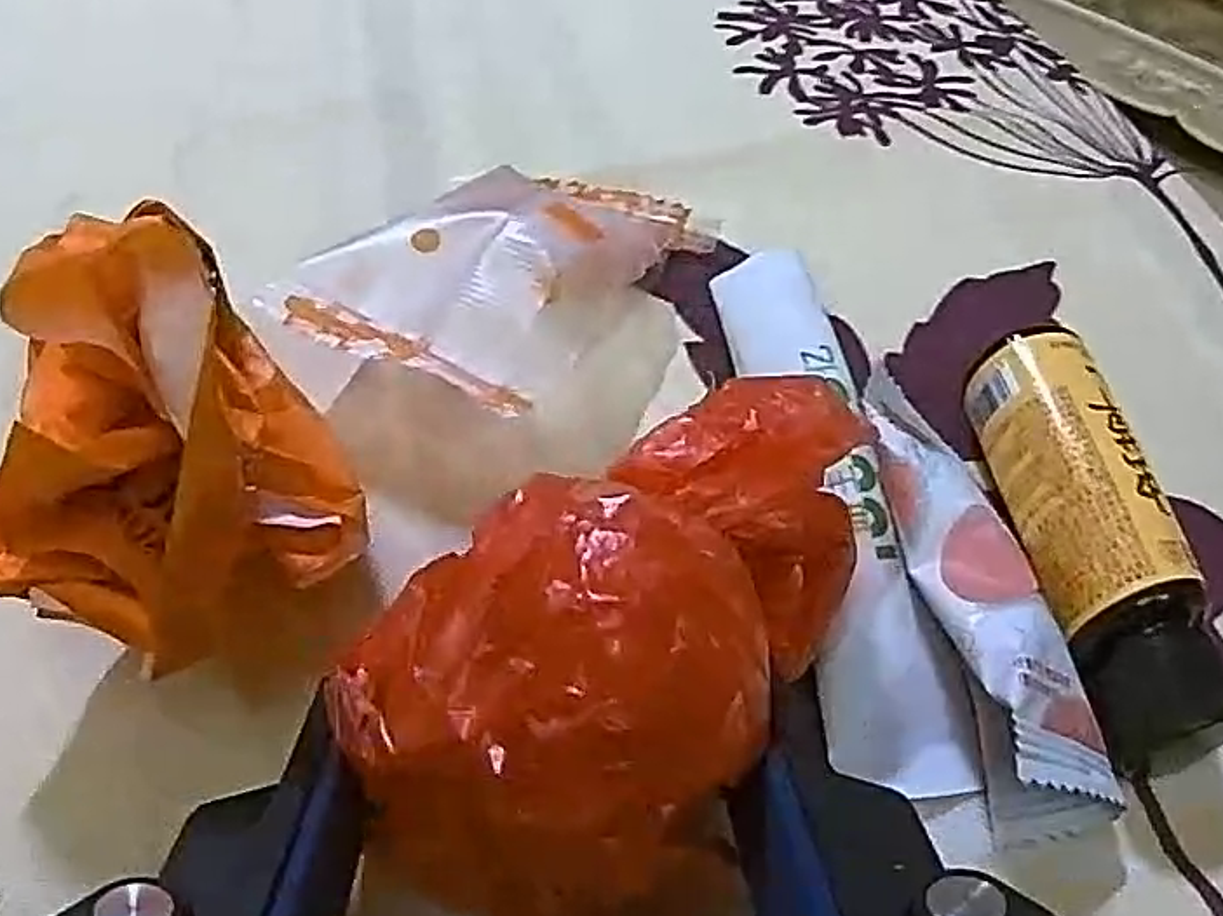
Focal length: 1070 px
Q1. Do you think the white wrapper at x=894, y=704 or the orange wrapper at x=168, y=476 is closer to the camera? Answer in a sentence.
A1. Between the white wrapper at x=894, y=704 and the orange wrapper at x=168, y=476, the one that comes first in depth is the orange wrapper.

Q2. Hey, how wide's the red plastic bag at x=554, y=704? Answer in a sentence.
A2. To grasp the red plastic bag at x=554, y=704, the gripper must open about 36 mm.

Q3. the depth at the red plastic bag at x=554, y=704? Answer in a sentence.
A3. The range from the camera to the red plastic bag at x=554, y=704 is 96 mm.

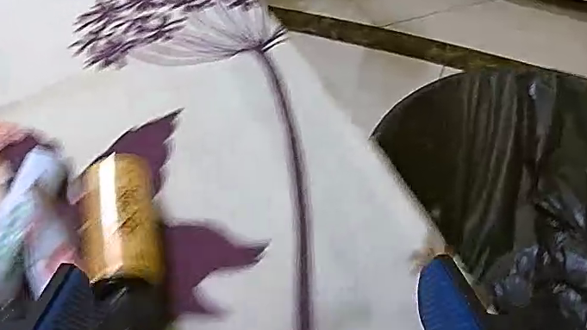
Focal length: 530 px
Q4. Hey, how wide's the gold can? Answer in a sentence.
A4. To grasp the gold can, the gripper must open about 26 mm.

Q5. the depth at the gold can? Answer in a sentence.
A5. The range from the camera to the gold can is 164 mm.

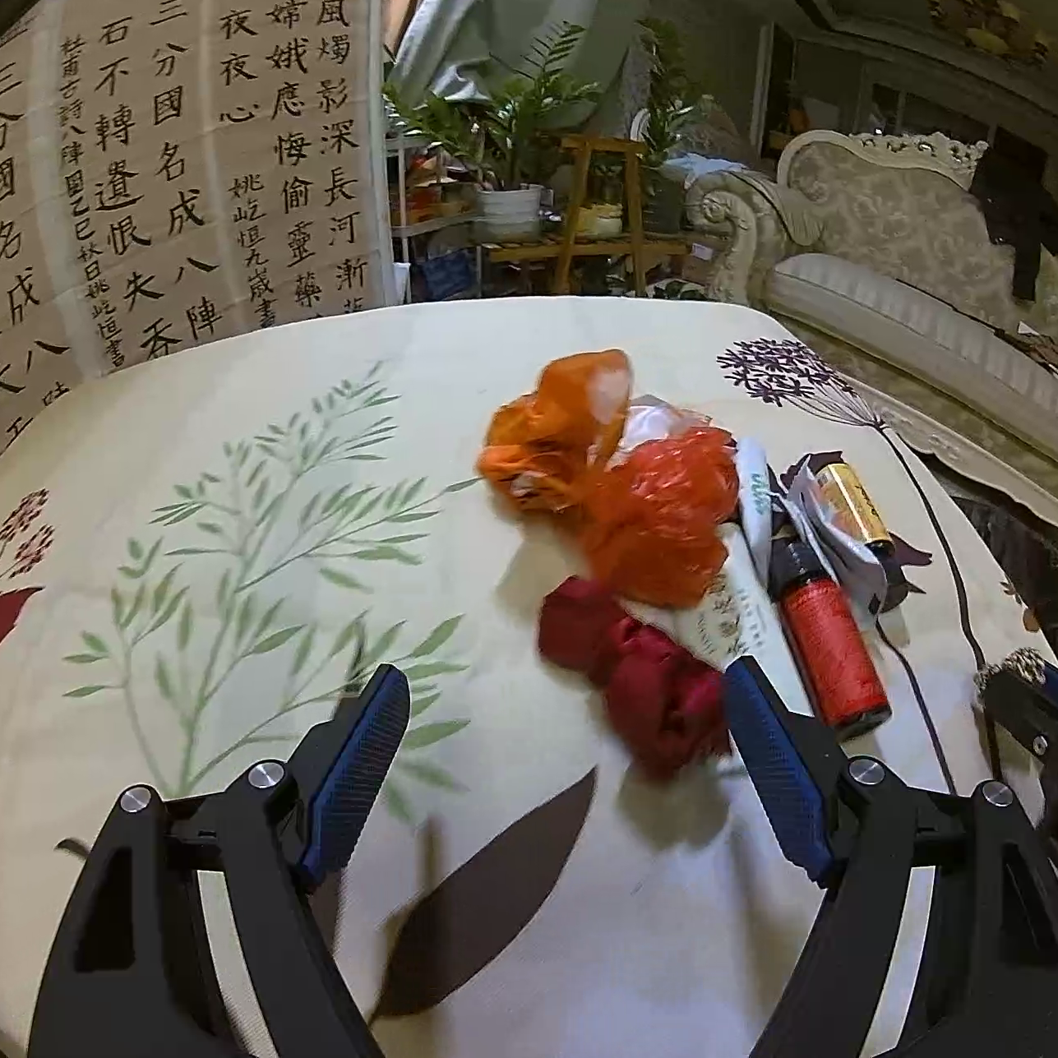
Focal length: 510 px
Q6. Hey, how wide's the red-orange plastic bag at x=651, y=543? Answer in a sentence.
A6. To grasp the red-orange plastic bag at x=651, y=543, the gripper must open about 43 mm.

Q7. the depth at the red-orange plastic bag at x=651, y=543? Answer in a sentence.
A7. The range from the camera to the red-orange plastic bag at x=651, y=543 is 152 mm.

